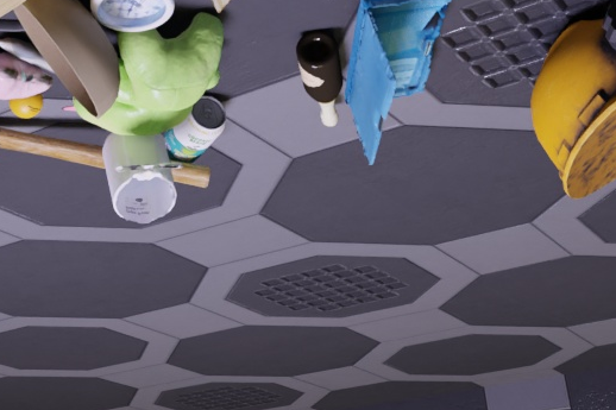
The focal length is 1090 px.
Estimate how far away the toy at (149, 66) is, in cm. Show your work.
Edge pixels: (79, 116), (221, 21)
True size ≈ 18.8 cm
Apparent size = sqrt((221 - 79)^2 + (116 - 21)^2) = 171 px
Depth = focal length * true size / apparent size = 1090 * 18.8 / 171 = 119.8 cm
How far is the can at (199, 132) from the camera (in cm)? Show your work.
Edge pixels: (222, 104), (170, 157)
True size ≈ 9.2 cm
Apparent size = sqrt((222 - 170)^2 + (157 - 104)^2) = 74 px
Depth = focal length * true size / apparent size = 1090 * 9.2 / 74 = 135.5 cm
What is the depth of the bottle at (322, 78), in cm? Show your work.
Edge pixels: (317, 29), (329, 127)
True size ≈ 11.4 cm
Apparent size = sqrt((329 - 317)^2 + (127 - 29)^2) = 99 px
Depth = focal length * true size / apparent size = 1090 * 11.4 / 99 = 125.5 cm
